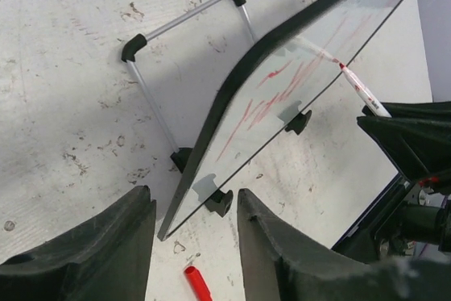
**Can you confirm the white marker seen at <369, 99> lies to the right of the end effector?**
Yes

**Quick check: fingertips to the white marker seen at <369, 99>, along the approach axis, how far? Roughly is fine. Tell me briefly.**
The axial distance from the jaws to the white marker seen at <369, 99> is 6 inches.

